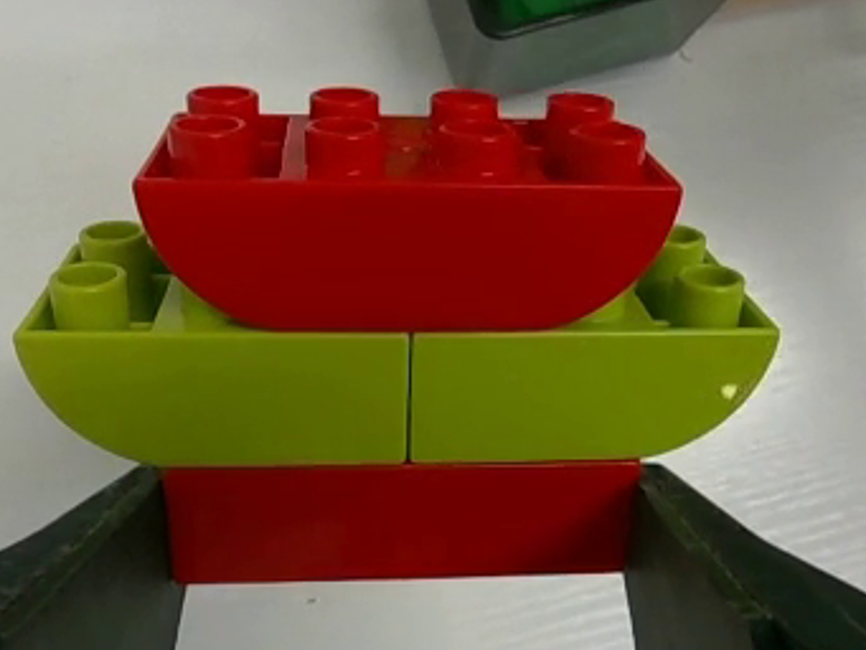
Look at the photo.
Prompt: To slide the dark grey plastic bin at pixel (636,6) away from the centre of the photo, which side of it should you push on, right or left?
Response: left

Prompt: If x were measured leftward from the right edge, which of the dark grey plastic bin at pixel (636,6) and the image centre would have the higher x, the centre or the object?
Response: the centre

